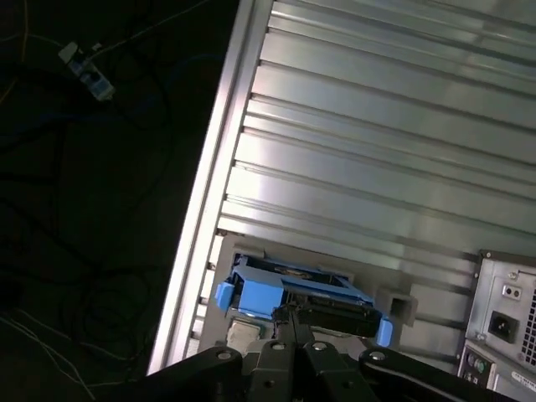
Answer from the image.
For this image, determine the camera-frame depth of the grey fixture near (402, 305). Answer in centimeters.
approx. 34.4 cm
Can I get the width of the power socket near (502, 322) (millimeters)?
approx. 27 mm
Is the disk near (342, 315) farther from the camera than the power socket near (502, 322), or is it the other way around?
the power socket
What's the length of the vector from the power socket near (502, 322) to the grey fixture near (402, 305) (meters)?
approx. 0.102 m
